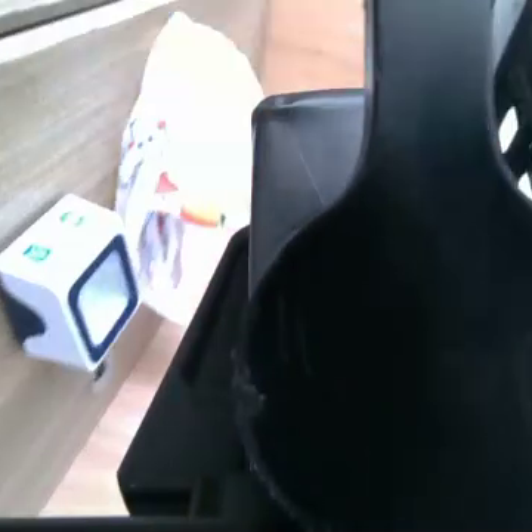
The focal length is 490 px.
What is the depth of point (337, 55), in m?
0.879
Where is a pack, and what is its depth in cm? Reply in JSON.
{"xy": [188, 155], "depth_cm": 49.6}
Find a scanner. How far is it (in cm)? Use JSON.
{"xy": [70, 281], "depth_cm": 35.6}
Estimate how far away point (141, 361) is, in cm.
71.9
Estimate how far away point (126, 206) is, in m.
0.481
